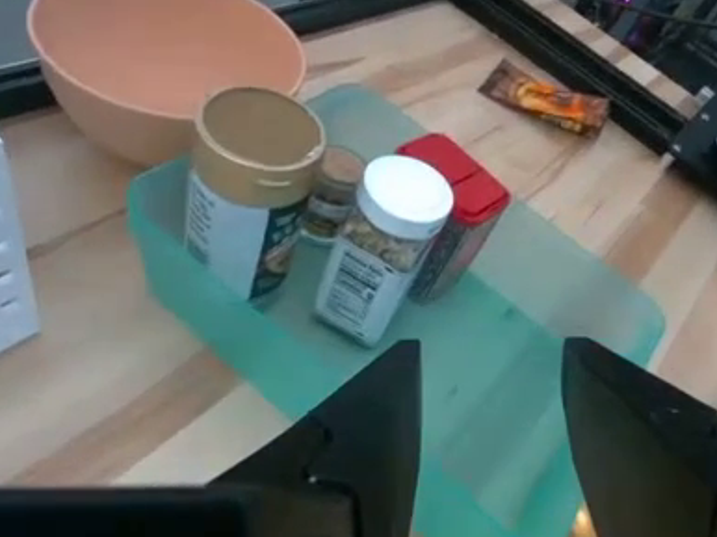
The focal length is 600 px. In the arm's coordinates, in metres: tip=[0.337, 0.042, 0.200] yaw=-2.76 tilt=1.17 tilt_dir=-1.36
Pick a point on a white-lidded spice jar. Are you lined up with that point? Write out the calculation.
White-lidded spice jar: at (378, 242)
Spot straight below the gripper: below the picture
Gap right in the picture ≈ -0.002 m
Gap up in the picture ≈ 0.147 m
Picture right, in the arm's axes = (cos(yaw), sin(yaw)) = (cos(-2.76), sin(-2.76)) = (-0.928, -0.372)
Picture up, in the arm's axes = (-sin(yaw), cos(yaw)) = (0.372, -0.928)
Move = gap right × picture right + gap up × picture up = -0.002 × (-0.928, -0.372) + 0.147 × (0.372, -0.928) = (0.057, -0.136) m
Goal = tip + move = (0.337, 0.042) + (0.057, -0.136) = (0.394, -0.094) m
Length of the move = √(0.057² + (-0.136)²) = 0.147 m
Lined up (within 0.02 m)? 0.147 ≥ 0.02, so no
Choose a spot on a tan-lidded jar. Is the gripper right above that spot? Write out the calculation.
Tan-lidded jar: at (251, 188)
Spot straight below the gripper: below the picture
Gap right in the picture ≈ -0.063 m
Gap up in the picture ≈ 0.144 m
Picture right, in the arm's axes = (cos(yaw), sin(yaw)) = (cos(-2.76), sin(-2.76)) = (-0.928, -0.372)
Picture up, in the arm's axes = (-sin(yaw), cos(yaw)) = (0.372, -0.928)
Move = gap right × picture right + gap up × picture up = -0.063 × (-0.928, -0.372) + 0.144 × (0.372, -0.928) = (0.112, -0.110) m
Goal = tip + move = (0.337, 0.042) + (0.112, -0.110) = (0.449, -0.068) m
Length of the move = √(0.112² + (-0.110)²) = 0.157 m
Lined up (within 0.02 m)? 0.157 ≥ 0.02, so no
